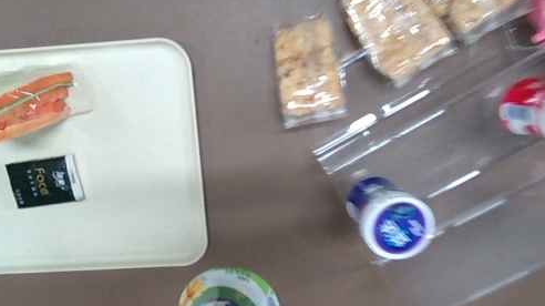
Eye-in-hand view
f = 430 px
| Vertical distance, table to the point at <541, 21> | 5.8cm. |
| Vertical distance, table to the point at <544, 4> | 6.3cm. |
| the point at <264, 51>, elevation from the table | 0.0cm. |
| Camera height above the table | 50.3cm. |
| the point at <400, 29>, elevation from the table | 4.0cm. |
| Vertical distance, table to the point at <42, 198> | 3.1cm. |
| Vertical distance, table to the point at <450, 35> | 5.4cm. |
